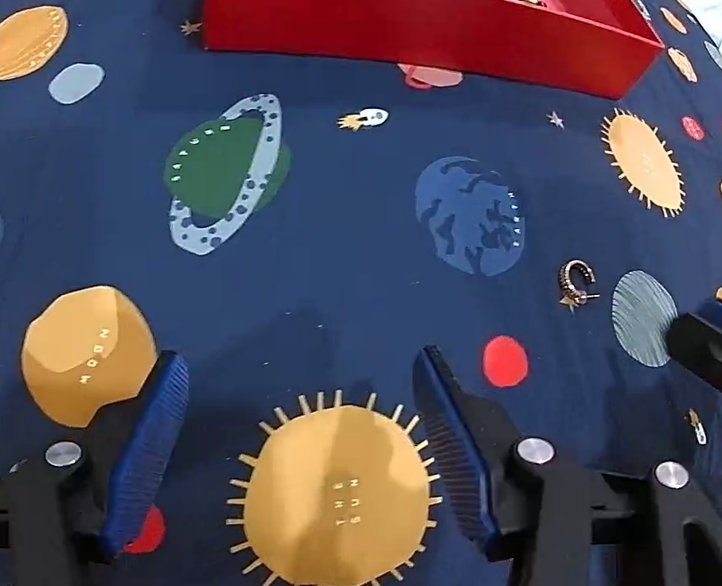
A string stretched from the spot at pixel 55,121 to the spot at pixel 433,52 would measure seventeen centimetres.
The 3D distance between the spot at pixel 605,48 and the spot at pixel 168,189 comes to twenty-two centimetres.
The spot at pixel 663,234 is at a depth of twenty-three centimetres.
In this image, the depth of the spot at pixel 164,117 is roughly seventeen centimetres.
